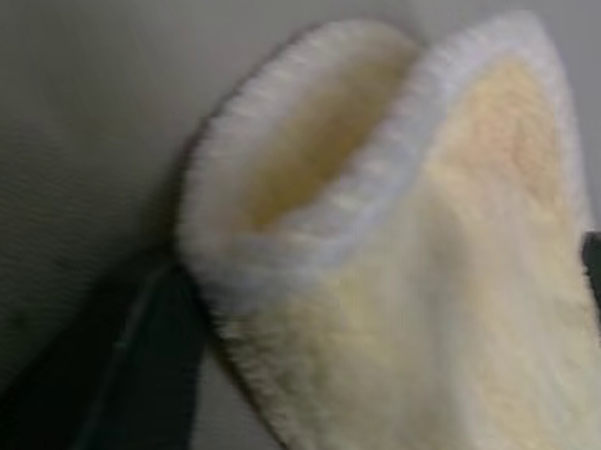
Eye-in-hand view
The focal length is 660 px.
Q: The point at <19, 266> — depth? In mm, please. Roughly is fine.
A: 81 mm
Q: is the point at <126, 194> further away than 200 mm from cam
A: No
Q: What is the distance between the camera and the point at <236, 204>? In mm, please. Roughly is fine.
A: 92 mm
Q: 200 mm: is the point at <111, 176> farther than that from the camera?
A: No
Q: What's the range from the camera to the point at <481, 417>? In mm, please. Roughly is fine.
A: 124 mm
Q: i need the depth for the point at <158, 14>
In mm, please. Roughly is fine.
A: 99 mm
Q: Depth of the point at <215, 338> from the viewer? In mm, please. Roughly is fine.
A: 90 mm
